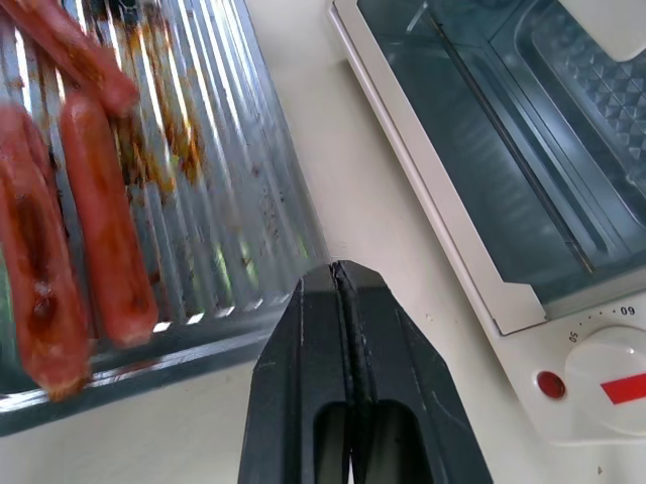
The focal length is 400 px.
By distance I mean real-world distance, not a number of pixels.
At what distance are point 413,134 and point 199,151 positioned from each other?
0.119m

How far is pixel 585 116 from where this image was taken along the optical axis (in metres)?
0.322

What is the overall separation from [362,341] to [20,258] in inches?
4.65

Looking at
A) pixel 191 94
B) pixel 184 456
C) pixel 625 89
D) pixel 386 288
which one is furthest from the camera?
pixel 625 89

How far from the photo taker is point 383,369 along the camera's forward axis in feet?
0.204

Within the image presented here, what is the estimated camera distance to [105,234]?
14.4cm

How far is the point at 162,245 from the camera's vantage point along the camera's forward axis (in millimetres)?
177

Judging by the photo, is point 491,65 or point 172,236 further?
point 491,65

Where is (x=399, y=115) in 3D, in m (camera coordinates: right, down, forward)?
(0.047, -0.074, 0.234)

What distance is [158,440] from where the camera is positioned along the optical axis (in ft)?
0.511

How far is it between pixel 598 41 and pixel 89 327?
202 millimetres

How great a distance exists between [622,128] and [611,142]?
0.041ft

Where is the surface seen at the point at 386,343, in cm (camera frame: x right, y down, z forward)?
(1.1, 1.7, 6.6)

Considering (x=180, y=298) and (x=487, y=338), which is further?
(x=487, y=338)

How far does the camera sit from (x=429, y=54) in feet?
1.077

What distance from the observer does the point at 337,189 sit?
10.19 inches

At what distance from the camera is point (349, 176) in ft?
0.878

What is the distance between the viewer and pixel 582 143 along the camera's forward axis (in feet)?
1.057

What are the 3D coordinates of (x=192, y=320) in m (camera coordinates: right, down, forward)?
(-0.054, 0.034, 0.169)

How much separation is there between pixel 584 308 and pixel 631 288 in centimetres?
2.1

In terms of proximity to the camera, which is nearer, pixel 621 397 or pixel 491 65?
pixel 621 397

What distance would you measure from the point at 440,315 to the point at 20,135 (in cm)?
22.3

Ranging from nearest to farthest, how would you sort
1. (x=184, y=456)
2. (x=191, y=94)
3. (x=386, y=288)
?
1. (x=386, y=288)
2. (x=184, y=456)
3. (x=191, y=94)
